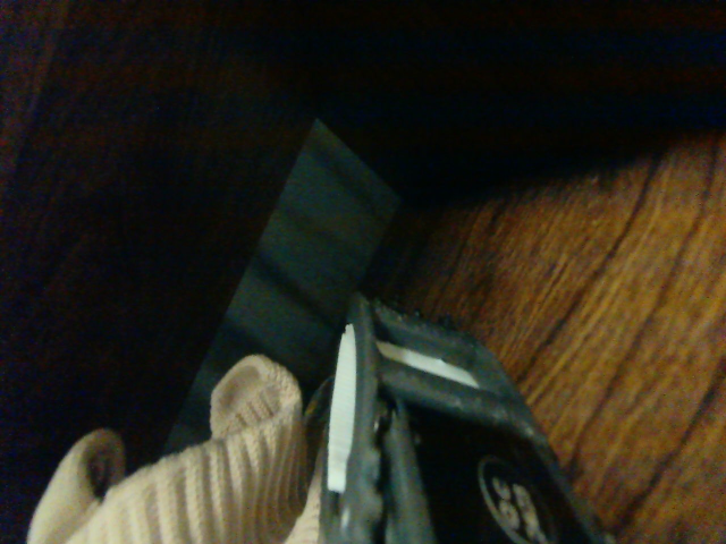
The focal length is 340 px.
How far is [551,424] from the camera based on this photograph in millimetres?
78

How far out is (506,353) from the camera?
0.335 feet

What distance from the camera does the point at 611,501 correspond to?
6.0 centimetres
